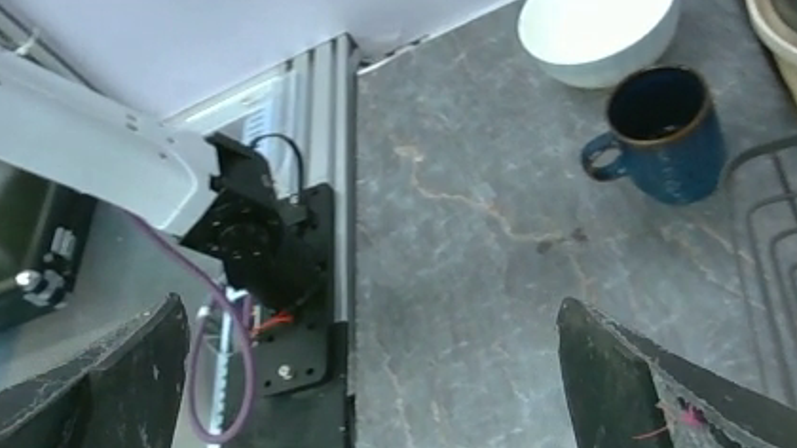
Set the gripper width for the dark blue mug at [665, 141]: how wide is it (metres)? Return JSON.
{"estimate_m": 0.080}
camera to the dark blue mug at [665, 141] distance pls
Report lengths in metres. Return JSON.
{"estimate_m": 0.438}
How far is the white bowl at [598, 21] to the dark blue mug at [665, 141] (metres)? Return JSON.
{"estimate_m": 0.195}
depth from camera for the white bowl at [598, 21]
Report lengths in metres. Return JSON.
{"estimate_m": 0.597}
